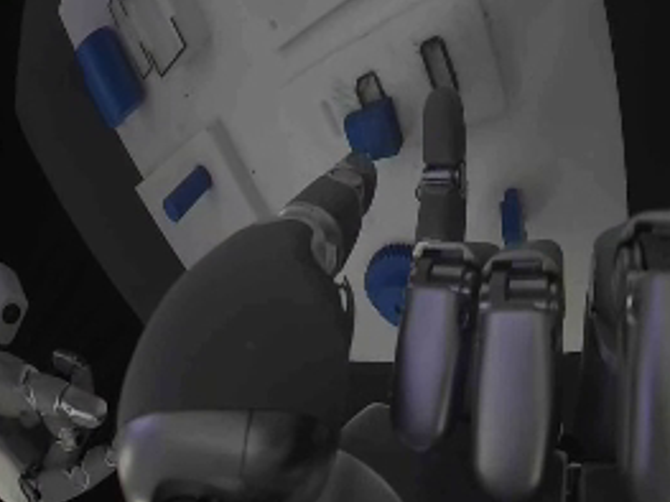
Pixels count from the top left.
The blue block at (373, 131) is approximately 2.6 cm in width.
